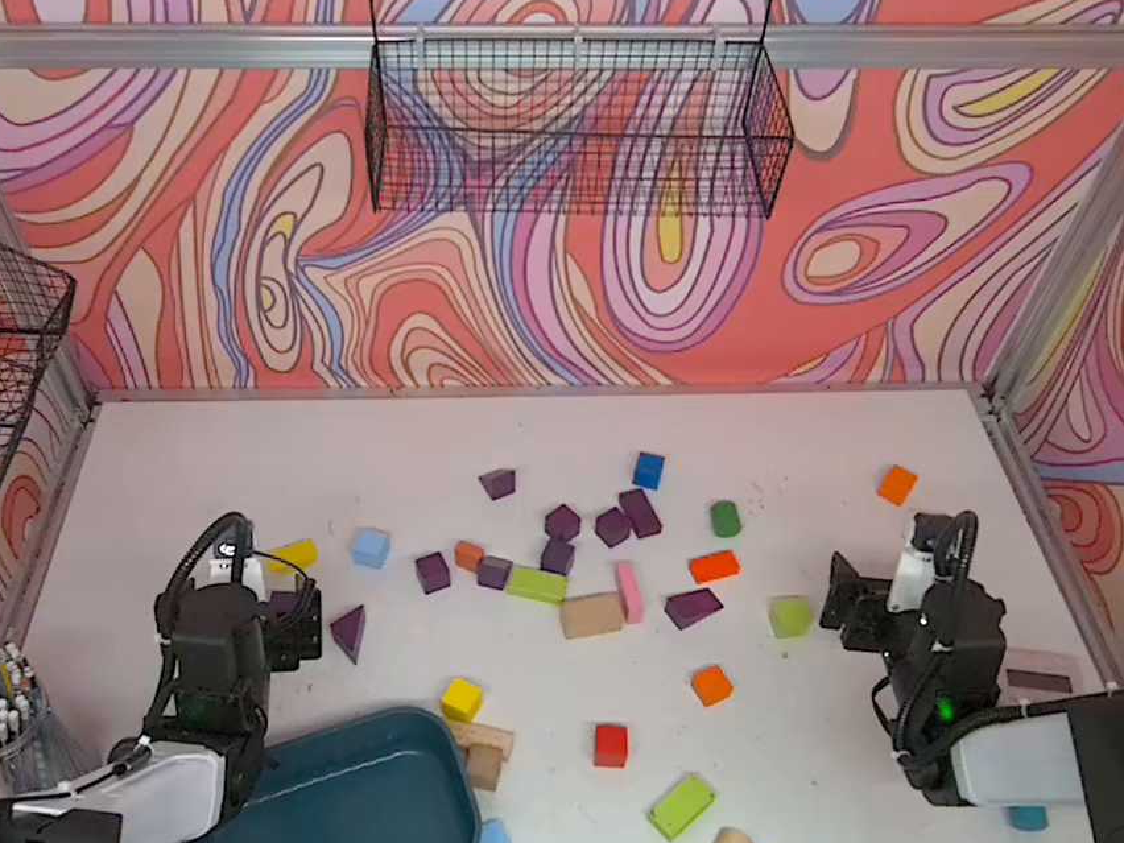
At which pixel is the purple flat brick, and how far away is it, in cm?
(685, 608), 101.8 cm
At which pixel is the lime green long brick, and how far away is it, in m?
(549, 587), 1.044 m
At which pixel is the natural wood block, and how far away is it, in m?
(583, 616), 1.016 m
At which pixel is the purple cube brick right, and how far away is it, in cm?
(643, 516), 109.6 cm
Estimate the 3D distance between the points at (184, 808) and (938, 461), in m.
0.932
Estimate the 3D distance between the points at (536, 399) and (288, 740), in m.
0.562
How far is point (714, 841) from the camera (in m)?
0.873
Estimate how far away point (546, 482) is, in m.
1.124
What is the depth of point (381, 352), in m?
1.222
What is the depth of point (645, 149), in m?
1.023
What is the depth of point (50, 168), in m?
1.014
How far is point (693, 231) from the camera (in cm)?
110.0
